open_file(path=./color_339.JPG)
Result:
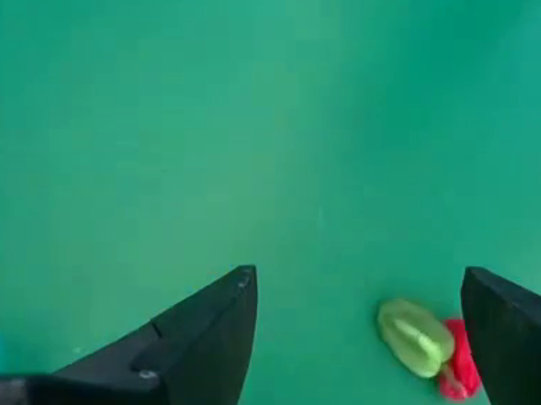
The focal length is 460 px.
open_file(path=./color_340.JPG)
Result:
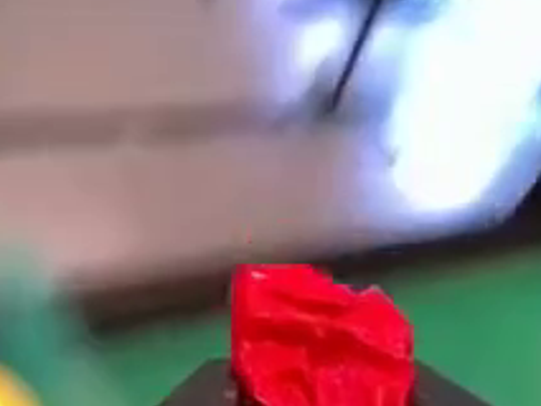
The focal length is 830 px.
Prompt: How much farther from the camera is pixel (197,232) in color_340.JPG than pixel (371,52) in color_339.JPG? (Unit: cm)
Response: 158.5 cm.

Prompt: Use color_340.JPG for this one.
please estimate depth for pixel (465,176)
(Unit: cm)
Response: 244.8 cm.

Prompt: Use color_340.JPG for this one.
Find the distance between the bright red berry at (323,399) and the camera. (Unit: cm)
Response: 9.3 cm.

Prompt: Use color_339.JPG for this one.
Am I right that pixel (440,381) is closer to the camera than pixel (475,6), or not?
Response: Yes.

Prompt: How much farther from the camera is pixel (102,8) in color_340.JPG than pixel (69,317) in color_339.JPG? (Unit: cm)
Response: 237.4 cm.

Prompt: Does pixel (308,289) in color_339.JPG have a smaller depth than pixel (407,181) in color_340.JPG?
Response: Yes.

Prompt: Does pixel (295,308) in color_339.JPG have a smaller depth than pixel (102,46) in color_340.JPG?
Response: Yes.

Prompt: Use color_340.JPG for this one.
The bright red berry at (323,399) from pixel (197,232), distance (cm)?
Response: 178.9 cm.

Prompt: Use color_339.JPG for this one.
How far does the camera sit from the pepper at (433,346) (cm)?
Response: 21.1 cm.

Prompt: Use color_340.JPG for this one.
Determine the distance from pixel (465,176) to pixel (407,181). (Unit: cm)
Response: 22.8 cm.

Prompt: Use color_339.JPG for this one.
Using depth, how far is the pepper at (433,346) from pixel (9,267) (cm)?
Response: 19.4 cm.

